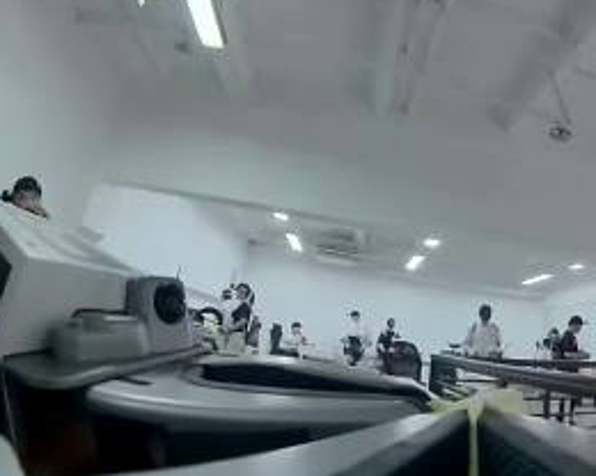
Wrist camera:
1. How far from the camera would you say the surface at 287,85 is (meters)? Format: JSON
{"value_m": 3.724}
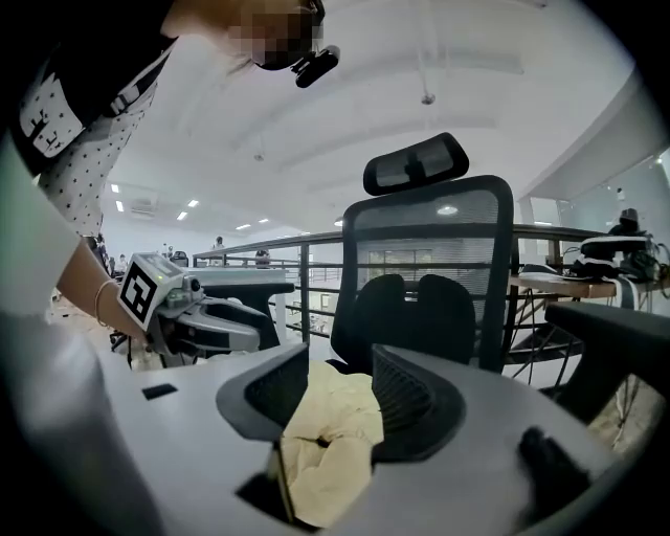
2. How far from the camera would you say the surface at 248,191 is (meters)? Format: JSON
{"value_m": 3.551}
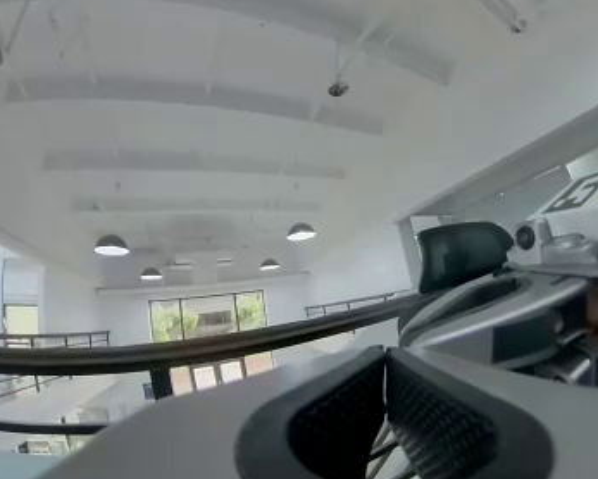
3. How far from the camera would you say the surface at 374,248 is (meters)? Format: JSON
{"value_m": 4.790}
